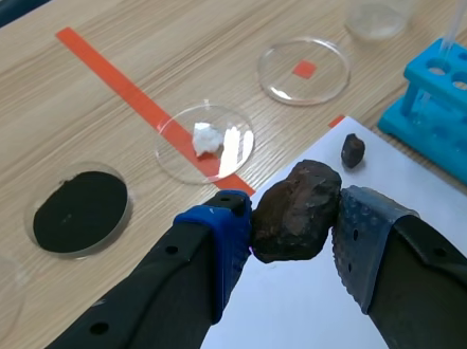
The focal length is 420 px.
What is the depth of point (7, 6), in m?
0.939
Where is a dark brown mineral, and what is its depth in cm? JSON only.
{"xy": [354, 147], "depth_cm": 33.8}
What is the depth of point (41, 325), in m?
0.301
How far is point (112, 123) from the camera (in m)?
0.394
